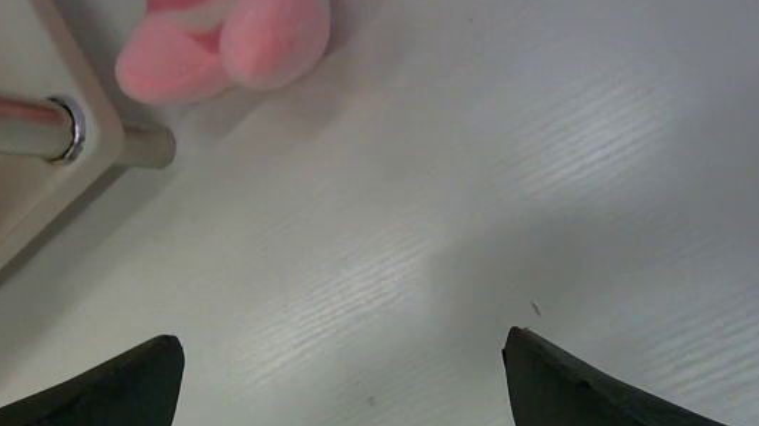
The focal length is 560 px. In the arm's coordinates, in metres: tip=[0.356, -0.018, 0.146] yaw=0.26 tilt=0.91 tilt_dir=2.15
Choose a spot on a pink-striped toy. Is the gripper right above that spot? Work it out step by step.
Pink-striped toy: at (237, 2)
Where the gripper would land: (446, 307)
Gap right in the image ≈ -0.061 m
Gap up in the image ≈ 0.120 m
Image right, in the arm's axes = (cos(yaw), sin(yaw)) = (cos(0.26), sin(0.26)) = (0.966, 0.257)
Image up, in the arm's axes = (-sin(yaw), cos(yaw)) = (-0.257, 0.966)
Move = gap right * image right + gap up * image up = -0.061 * (0.966, 0.257) + 0.120 * (-0.257, 0.966) = (-0.090, 0.100) m
Goal = tip + move = (0.356, -0.018) + (-0.090, 0.100) = (0.266, 0.082) m
Length of the move = sqrt((-0.090)^2 + 0.100^2) = 0.135 m
Lined up (within 0.02 m)? 0.135 >= 0.02, so no
